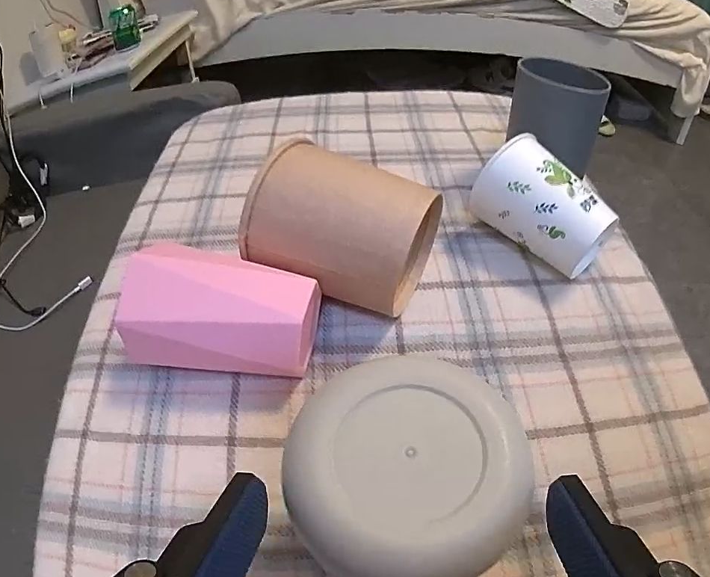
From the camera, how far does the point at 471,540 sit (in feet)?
0.303

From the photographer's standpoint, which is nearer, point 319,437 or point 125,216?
point 319,437

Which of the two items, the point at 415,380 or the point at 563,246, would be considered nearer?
the point at 415,380

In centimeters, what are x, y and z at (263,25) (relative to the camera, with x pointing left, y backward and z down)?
(30.3, -126.2, -83.5)

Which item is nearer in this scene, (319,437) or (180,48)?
(319,437)

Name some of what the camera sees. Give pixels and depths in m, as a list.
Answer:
- tan cup [341, 226]: 0.222 m
- plaid blanket [497, 365]: 0.240 m
- beige cup [408, 483]: 0.101 m
- pink faceted cup [217, 319]: 0.209 m
- grey cup [557, 111]: 0.283 m
- white leaf-print cup [542, 204]: 0.258 m

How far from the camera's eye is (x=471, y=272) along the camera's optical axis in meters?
0.289

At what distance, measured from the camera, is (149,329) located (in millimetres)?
209

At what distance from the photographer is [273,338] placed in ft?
0.694

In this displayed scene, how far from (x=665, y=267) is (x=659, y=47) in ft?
2.847

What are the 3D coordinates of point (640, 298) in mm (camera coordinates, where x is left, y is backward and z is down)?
(-191, -268, 1)

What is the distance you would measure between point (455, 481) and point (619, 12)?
1.632 meters

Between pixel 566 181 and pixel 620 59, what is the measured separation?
1.457 meters

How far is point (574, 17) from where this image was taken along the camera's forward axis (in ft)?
3.882

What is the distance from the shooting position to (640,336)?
0.247 m

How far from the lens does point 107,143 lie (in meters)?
0.740

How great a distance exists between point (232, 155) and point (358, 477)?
14.43 inches

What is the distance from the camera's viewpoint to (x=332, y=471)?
104 mm
